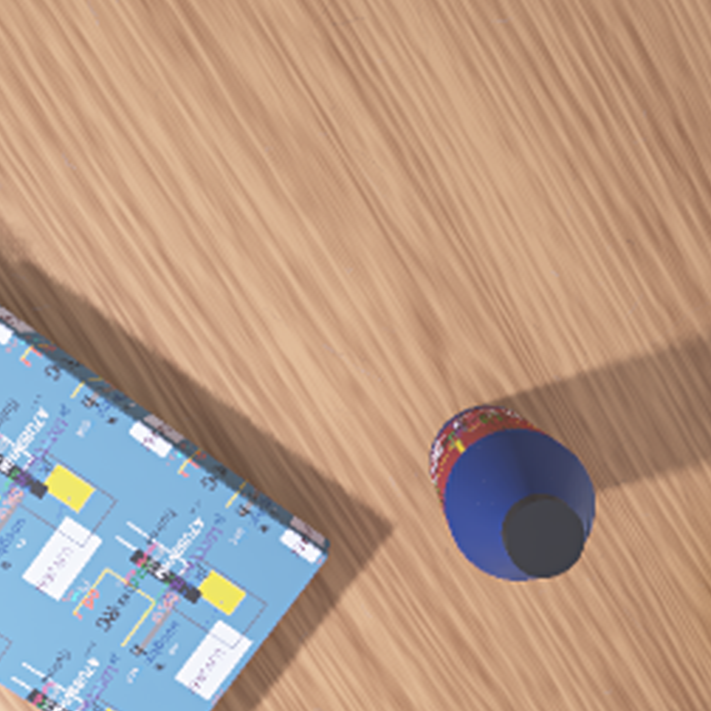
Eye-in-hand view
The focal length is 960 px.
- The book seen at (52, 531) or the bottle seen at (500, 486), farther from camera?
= book
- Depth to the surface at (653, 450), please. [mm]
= 541
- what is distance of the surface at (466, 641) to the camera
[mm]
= 548
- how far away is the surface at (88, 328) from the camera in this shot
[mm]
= 546
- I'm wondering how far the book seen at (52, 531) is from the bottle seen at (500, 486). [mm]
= 258
